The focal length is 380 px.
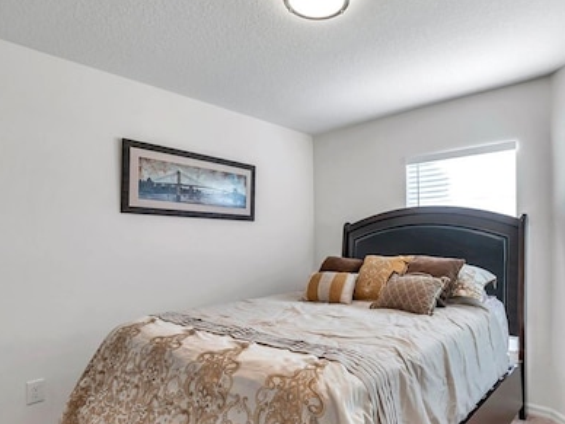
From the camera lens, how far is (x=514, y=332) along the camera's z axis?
246cm

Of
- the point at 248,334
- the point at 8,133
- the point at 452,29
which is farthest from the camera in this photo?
the point at 8,133

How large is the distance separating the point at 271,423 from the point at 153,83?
8.42 feet

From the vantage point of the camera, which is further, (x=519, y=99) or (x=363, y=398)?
(x=519, y=99)

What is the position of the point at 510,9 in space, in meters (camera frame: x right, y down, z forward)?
(1.14, -1.00, 1.82)

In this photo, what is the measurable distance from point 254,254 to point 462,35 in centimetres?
237

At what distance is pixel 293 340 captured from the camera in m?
1.58

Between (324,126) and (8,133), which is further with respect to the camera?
(324,126)

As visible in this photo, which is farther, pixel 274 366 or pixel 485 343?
pixel 485 343

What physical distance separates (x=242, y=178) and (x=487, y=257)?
7.04 feet

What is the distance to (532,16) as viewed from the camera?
1862 millimetres

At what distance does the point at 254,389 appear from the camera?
121cm

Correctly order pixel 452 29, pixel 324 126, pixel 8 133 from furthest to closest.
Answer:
1. pixel 324 126
2. pixel 8 133
3. pixel 452 29

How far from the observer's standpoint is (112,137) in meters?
2.81

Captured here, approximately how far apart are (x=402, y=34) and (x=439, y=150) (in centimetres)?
126

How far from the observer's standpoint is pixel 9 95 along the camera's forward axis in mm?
2465

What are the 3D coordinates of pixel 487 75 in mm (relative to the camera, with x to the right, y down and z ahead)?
(1440, -952, 2542)

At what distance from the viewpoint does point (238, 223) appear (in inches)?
135

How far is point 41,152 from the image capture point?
8.31 ft

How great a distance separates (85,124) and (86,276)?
97 centimetres

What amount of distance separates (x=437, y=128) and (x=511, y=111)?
60 cm

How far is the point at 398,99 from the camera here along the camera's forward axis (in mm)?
3072

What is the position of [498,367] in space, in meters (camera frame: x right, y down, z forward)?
(1.34, 0.96, 2.09)
